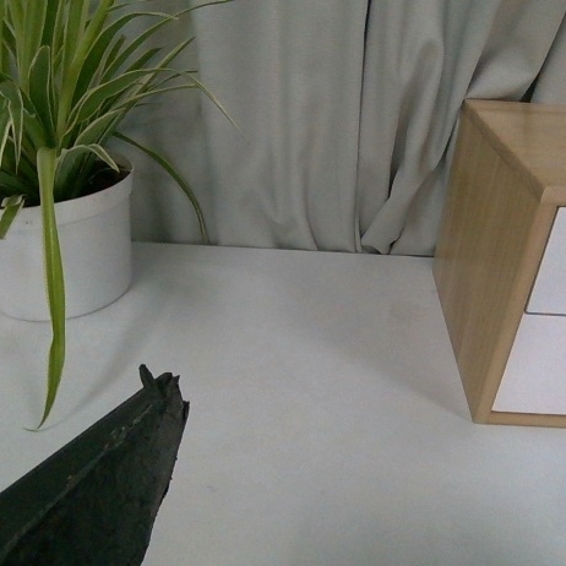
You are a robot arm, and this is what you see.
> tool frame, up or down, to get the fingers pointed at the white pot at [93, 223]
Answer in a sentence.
Move the gripper down.
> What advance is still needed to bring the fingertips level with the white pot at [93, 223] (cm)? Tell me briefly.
About 35.5 cm.
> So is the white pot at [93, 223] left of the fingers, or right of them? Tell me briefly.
My answer: left.
